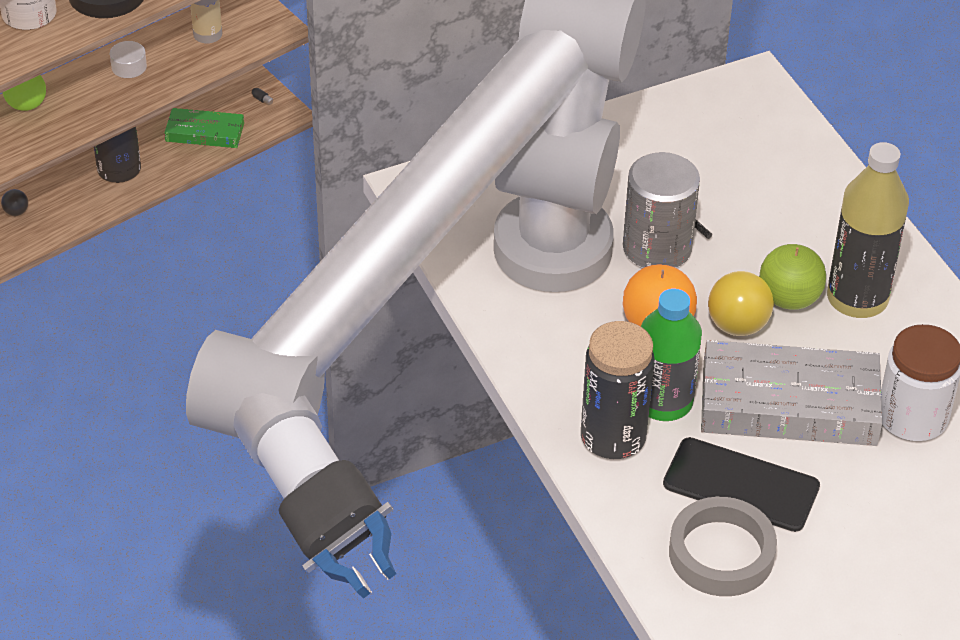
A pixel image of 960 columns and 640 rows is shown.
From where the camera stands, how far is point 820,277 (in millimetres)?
2435

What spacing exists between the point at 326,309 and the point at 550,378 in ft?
0.881

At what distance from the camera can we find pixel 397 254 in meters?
2.281

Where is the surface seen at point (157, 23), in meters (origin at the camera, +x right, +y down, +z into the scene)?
(-0.481, -0.443, 3.540)

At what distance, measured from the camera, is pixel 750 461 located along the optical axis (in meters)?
2.319

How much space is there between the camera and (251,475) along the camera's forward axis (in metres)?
3.186

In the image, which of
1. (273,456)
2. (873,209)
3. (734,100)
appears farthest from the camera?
(734,100)

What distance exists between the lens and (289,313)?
2.262 meters

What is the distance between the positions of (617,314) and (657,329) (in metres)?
0.176

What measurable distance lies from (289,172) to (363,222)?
1.313 metres

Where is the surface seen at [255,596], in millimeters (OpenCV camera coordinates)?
(-289, 356, 3050)

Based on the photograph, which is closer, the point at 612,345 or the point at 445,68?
the point at 612,345

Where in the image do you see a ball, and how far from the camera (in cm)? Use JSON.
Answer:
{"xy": [740, 303], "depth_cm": 239.6}

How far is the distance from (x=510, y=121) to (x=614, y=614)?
0.933 m

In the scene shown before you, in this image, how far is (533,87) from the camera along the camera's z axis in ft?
7.617

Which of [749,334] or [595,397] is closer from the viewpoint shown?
[595,397]

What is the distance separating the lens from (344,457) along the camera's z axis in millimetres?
3108

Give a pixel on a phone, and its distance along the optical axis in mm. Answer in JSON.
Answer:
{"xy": [742, 482], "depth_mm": 2301}

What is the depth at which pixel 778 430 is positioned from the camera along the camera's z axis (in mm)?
2341
